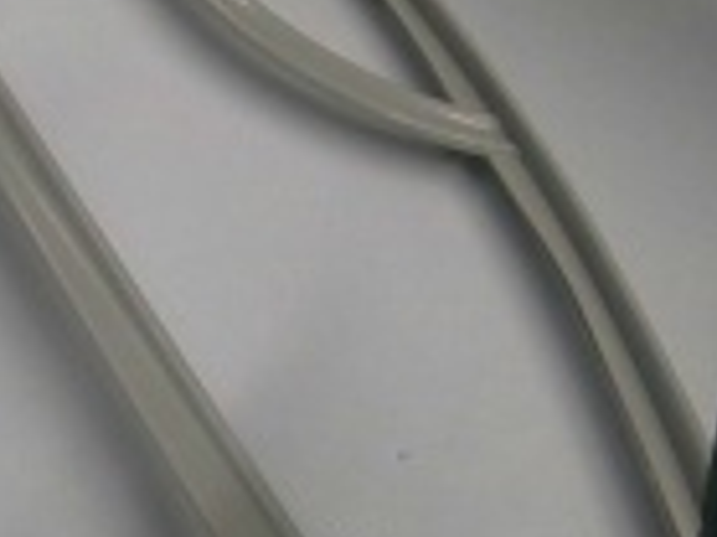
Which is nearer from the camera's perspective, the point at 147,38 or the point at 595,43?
the point at 147,38

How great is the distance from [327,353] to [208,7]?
3.05 inches

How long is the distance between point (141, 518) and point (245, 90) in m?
0.089

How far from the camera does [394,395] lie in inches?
7.35

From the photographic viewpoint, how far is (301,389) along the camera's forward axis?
0.181 meters

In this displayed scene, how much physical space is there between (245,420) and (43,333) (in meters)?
0.034

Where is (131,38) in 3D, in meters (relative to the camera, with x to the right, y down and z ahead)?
(-0.043, -0.044, 0.211)

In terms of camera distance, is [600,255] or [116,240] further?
[600,255]

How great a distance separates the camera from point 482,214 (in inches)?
8.53

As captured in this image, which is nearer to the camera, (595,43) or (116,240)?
(116,240)

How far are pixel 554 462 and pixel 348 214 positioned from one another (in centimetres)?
5.4

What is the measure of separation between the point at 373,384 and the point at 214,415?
28 mm

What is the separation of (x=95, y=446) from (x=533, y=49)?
0.441 ft

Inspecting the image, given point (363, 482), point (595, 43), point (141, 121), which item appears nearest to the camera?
point (363, 482)

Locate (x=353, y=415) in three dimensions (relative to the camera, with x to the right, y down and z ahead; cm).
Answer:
(-0.2, 2.3, 18.1)

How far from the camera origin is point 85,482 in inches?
6.22

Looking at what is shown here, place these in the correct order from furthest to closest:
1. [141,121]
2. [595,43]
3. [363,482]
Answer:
[595,43], [141,121], [363,482]

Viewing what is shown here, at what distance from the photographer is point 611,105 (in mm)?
246

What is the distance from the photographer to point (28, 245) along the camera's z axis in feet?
0.582

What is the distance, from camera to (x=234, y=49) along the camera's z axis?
220mm

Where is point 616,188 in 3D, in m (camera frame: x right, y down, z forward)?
(0.047, -0.015, 0.232)

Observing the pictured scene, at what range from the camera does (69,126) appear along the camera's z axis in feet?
0.637

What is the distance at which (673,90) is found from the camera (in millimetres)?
255
